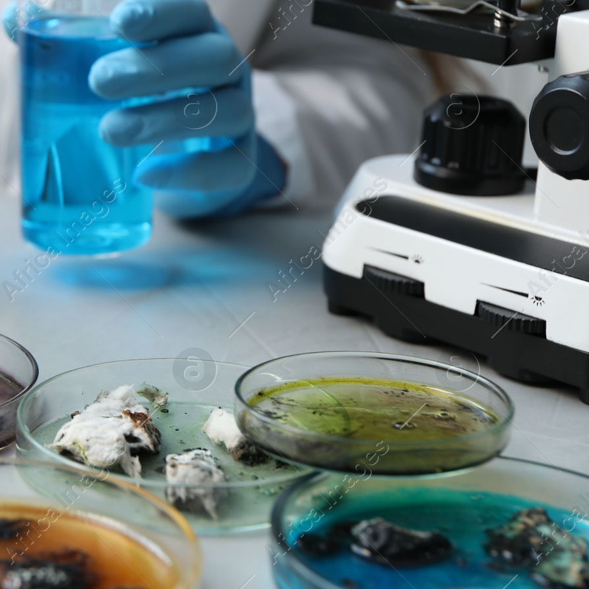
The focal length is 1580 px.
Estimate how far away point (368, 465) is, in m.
0.437
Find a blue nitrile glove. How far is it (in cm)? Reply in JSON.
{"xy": [184, 106], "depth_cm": 64.4}
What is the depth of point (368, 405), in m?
0.479
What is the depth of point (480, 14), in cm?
56.7
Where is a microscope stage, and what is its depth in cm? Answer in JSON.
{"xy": [446, 26], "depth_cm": 55.3}
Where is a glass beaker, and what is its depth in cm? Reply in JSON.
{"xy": [63, 95], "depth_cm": 60.3}
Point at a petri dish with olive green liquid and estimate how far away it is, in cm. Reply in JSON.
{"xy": [373, 413], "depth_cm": 47.4}
